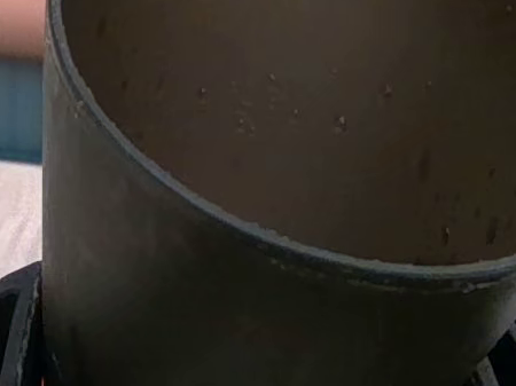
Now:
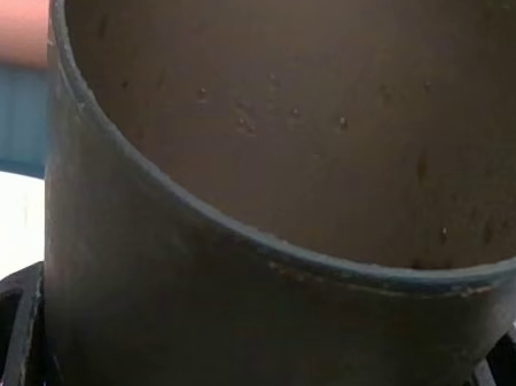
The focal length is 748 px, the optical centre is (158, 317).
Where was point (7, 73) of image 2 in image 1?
[33, 72]
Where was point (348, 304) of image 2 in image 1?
on the gripper
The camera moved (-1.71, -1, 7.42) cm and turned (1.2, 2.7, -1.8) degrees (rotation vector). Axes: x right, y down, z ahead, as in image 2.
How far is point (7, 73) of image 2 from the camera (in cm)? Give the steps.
Same point in image 1: (33, 72)
Lens distortion: small
With the camera's turn undone = (33, 72) rotated by (-1.2, -2.7, 1.8) degrees = (5, 83)
Shift in y = 83 − 73 = 10 px
Pixels from centre = 83 − 317 = -234 px
Depth = (focal length × move down − pixels from centre × move ahead) ÷ shift = (748 × (-1) − (-234) × 7.42) ÷ 10 = (-748 − (-1736.28)) ÷ 10 = 988.28 ÷ 10 = 98.8 cm
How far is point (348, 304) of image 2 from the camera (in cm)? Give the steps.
Same point in image 1: it moves with the camera, so can't triangulate
Depth ≈ 8.5 cm
